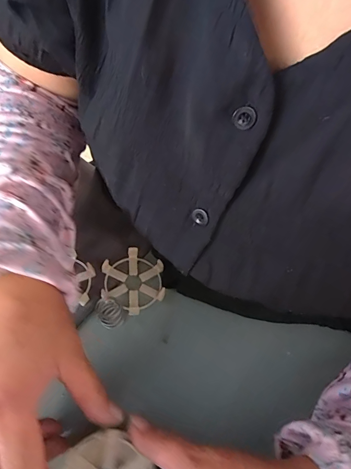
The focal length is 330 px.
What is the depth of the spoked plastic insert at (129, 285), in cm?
32.4
